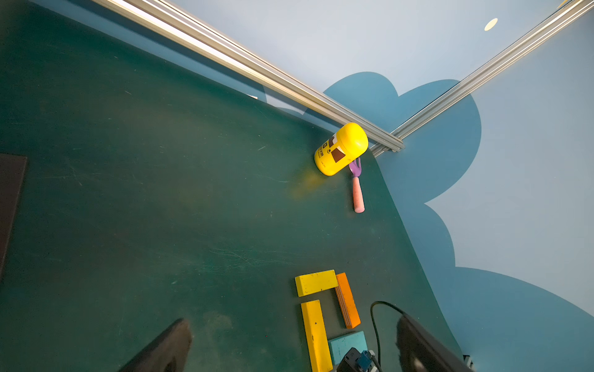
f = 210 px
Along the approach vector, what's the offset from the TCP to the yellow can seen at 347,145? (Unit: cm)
approximately 37 cm

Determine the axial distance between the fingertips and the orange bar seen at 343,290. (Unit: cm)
approximately 20 cm

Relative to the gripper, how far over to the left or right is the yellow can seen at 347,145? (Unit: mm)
right 112 mm

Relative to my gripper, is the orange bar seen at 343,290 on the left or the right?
right

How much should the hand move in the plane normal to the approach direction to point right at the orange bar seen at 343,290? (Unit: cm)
right 9 cm, down 22 cm

